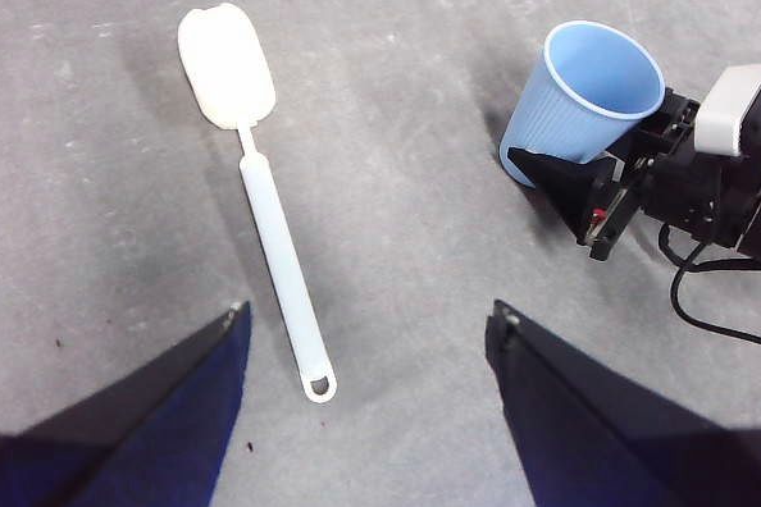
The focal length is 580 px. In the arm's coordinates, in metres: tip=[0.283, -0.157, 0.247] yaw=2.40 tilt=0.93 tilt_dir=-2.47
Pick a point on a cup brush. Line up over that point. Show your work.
Cup brush: at (265, 208)
Spot straight below the gripper: (289, 468)
Error right in the image ≈ -0.028 m
Error up in the image ≈ 0.151 m
Image right, in the arm's axes = (cos(yaw), sin(yaw)) = (cos(2.40), sin(2.40)) = (-0.737, 0.675)
Image up, in the arm's axes = (-sin(yaw), cos(yaw)) = (-0.675, -0.737)
Move = error right × image right + error up × image up = -0.028 × (-0.737, 0.675) + 0.151 × (-0.675, -0.737) = (-0.081, -0.130) m
New position = tip + move = (0.283, -0.157) + (-0.081, -0.130) = (0.202, -0.287) m
Distance to move = √((-0.081)² + (-0.130)²) = 0.153 m
Lined up already (within 0.02 m)? 0.153 ≥ 0.02, so no
